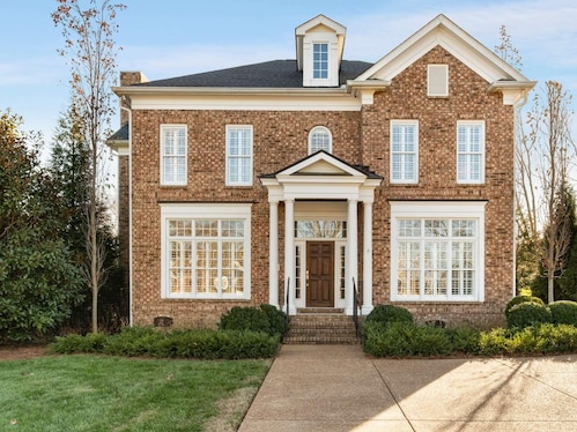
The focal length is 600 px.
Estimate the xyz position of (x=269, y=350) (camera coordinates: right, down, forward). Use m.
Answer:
(-0.39, 2.88, 12.89)

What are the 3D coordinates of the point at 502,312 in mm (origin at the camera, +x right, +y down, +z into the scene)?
(6257, 2825, 17294)

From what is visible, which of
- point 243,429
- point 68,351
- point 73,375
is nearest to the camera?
point 243,429

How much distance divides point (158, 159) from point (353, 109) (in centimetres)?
607

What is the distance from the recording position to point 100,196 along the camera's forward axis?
60.0 ft

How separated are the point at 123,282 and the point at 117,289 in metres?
0.37

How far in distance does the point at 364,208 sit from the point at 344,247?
1637 mm

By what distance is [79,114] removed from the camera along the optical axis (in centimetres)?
1667

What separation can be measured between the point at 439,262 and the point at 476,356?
16.6 ft

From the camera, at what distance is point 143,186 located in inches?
720

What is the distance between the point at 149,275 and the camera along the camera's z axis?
715 inches

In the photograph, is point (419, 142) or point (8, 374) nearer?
point (8, 374)

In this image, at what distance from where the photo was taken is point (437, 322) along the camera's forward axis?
56.4 feet

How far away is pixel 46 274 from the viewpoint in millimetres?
16071

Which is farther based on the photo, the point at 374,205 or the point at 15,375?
the point at 374,205

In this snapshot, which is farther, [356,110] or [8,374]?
[356,110]

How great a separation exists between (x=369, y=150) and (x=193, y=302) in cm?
689

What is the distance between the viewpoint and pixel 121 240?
68.0 ft

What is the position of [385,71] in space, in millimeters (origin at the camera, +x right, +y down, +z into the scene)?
(2845, -4250, 17431)

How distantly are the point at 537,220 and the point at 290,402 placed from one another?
26783 mm

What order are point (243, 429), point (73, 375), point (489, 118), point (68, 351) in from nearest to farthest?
point (243, 429)
point (73, 375)
point (68, 351)
point (489, 118)

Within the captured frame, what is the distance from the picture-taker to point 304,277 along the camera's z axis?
59.7ft

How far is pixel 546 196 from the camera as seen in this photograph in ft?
79.8
